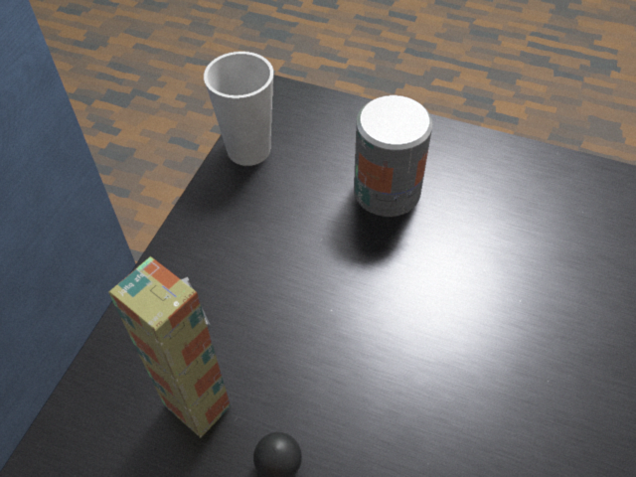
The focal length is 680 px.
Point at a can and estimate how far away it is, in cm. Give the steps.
Position in the image: (391, 155)
Edges: (390, 216), (395, 97)
Apparent span = sqrt((395 - 390)**2 + (216 - 97)**2) = 119 px
Physical span ~ 12.4 cm
Depth = focal length * physical span / apparent span = 680 * 12.4 / 119 = 70.9 cm
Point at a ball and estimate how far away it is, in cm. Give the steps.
Position in the image: (277, 455)
Edges: (253, 454), (301, 454)
Apparent span = 301 - 253 = 48 px
Physical span ~ 3.8 cm
Depth = focal length * physical span / apparent span = 680 * 3.8 / 48 = 53.8 cm
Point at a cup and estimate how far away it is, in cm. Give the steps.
Position in the image: (242, 111)
Edges: (238, 52), (238, 163)
Apparent span = 163 - 52 = 111 px
Physical span ~ 12.2 cm
Depth = focal length * physical span / apparent span = 680 * 12.2 / 111 = 74.7 cm
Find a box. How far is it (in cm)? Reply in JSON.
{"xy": [173, 343], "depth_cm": 46.5}
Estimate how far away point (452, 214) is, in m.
0.734
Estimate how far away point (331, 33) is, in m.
2.353
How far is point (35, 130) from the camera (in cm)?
104.5
